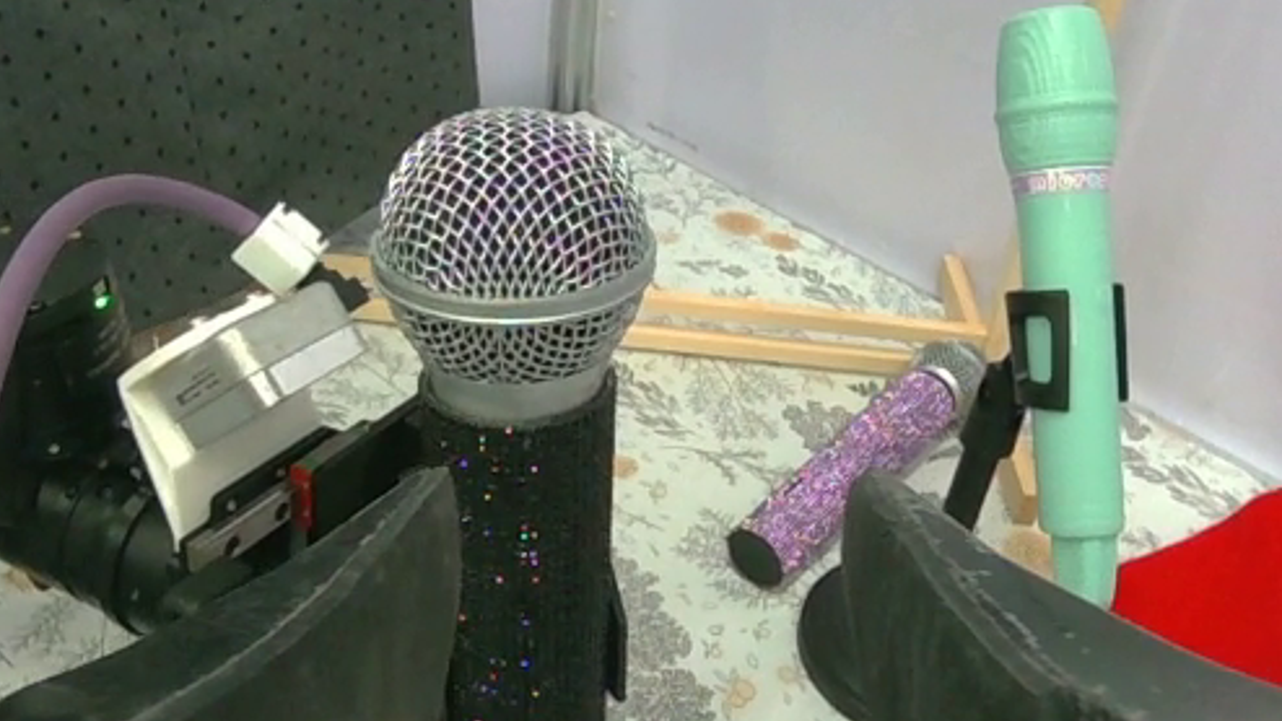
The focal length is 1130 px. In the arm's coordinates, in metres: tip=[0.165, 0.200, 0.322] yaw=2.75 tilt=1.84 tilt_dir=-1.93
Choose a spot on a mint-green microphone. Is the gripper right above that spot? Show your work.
Mint-green microphone: at (1052, 73)
Where the gripper would land: below the image
Error right in the image ≈ 0.149 m
Error up in the image ≈ 0.288 m
Image right, in the arm's axes = (cos(yaw), sin(yaw)) = (cos(2.75), sin(2.75)) = (-0.924, 0.382)
Image up, in the arm's axes = (-sin(yaw), cos(yaw)) = (-0.382, -0.924)
Move = error right * image right + error up * image up = 0.149 * (-0.924, 0.382) + 0.288 * (-0.382, -0.924) = (-0.248, -0.209) m
Goal = tip + move = (0.165, 0.200) + (-0.248, -0.209) = (-0.083, -0.009) m
Distance to move = sqrt((-0.248)^2 + (-0.209)^2) = 0.324 m
Lined up (within 0.02 m)? 0.324 >= 0.02, so no
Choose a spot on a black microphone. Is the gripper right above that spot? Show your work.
Black microphone: at (509, 250)
Where the gripper would land: below the image
Error right in the image ≈ -0.025 m
Error up in the image ≈ 0.058 m
Image right, in the arm's axes = (cos(yaw), sin(yaw)) = (cos(2.75), sin(2.75)) = (-0.924, 0.382)
Image up, in the arm's axes = (-sin(yaw), cos(yaw)) = (-0.382, -0.924)
Move = error right * image right + error up * image up = -0.025 * (-0.924, 0.382) + 0.058 * (-0.382, -0.924) = (0.001, -0.063) m
Goal = tip + move = (0.165, 0.200) + (0.001, -0.063) = (0.166, 0.137) m
Distance to move = sqrt(0.001^2 + (-0.063)^2) = 0.063 m
Lined up (within 0.02 m)? 0.063 >= 0.02, so no
